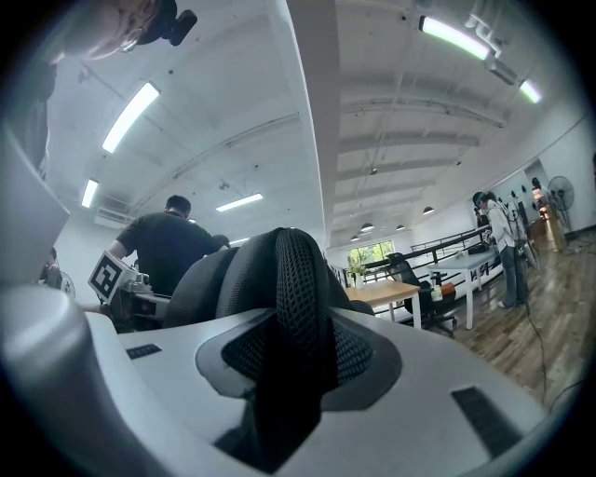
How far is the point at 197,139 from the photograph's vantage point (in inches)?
72.23

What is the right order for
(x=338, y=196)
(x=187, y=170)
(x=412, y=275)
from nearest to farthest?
(x=412, y=275) → (x=187, y=170) → (x=338, y=196)

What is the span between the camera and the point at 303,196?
5.095m

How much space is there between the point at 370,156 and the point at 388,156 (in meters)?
0.709

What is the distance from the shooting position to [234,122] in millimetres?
1778

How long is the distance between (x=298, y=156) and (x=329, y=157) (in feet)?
7.069

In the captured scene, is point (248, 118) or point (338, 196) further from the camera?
point (338, 196)

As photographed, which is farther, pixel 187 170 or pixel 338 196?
pixel 338 196

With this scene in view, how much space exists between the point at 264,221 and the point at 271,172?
10.913 feet

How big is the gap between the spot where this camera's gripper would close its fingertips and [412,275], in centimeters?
227.9

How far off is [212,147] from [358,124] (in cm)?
292.4

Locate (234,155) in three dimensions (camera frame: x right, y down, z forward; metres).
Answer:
(-1.380, -1.765, 2.639)

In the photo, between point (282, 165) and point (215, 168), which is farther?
point (282, 165)

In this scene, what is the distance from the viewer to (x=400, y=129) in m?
2.435

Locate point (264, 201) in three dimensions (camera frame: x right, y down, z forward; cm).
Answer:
(-123.7, -127.2, 494.7)

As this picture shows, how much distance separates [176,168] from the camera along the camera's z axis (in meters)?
2.226

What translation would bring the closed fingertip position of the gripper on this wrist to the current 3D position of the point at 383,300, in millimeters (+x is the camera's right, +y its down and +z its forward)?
(744, 500, 940)

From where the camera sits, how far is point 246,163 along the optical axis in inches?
117.89

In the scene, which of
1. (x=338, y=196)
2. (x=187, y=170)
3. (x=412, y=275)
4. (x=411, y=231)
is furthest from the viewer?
(x=411, y=231)

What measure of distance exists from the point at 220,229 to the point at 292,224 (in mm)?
3620

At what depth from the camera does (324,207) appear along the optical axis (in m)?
2.550

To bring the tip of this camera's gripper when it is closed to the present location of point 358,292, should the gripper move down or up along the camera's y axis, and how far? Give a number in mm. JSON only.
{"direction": "down", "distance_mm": 582}

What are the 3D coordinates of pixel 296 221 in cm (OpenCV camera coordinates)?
(-7.2, -76.5, 692.3)

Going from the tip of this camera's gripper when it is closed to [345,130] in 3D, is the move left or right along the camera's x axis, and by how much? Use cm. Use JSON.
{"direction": "right", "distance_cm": 103.3}

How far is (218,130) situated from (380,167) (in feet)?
15.283

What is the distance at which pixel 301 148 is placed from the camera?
2.896 metres

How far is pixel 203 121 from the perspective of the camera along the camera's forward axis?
5.165 feet
